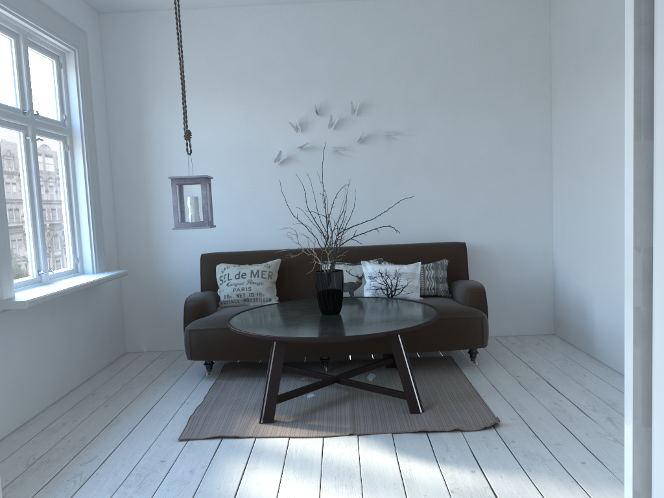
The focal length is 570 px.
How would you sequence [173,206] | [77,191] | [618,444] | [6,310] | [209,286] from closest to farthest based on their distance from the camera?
1. [618,444]
2. [6,310]
3. [173,206]
4. [77,191]
5. [209,286]

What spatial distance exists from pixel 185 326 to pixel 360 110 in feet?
7.29

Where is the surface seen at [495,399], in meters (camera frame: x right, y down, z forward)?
(0.95, 0.82, 3.35)

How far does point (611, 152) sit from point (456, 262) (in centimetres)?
138

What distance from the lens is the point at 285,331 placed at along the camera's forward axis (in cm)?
313

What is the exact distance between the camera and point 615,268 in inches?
147

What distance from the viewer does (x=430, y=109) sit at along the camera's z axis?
15.5 feet

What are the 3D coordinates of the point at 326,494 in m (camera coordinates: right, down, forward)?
(-0.02, 0.96, 2.34)

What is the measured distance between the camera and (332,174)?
4772mm

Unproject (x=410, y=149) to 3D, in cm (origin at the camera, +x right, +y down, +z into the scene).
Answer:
(65, -91, 475)

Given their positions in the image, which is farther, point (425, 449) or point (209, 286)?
point (209, 286)

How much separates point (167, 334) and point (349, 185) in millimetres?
2005

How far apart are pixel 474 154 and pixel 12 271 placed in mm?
3462

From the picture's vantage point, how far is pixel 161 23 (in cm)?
467

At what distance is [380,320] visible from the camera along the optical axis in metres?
3.31

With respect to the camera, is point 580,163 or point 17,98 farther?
point 580,163

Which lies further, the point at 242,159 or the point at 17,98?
the point at 242,159

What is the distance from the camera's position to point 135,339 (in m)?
4.92

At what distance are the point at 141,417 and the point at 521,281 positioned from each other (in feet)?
10.4

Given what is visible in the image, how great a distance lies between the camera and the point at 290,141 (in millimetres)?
4752

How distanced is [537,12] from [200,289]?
141 inches

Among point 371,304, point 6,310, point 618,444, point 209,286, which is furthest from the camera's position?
point 209,286

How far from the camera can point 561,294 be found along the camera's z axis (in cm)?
468
